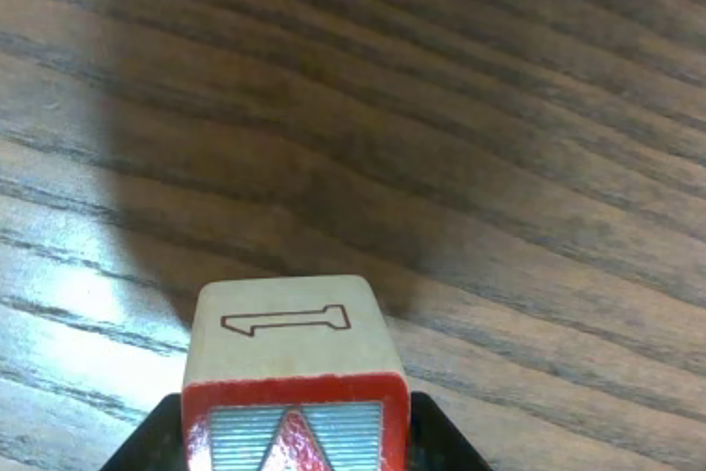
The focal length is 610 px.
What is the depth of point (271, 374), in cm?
7.6
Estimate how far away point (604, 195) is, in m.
0.104
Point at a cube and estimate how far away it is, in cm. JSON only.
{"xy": [294, 395], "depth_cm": 7.5}
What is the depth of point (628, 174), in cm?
10.3
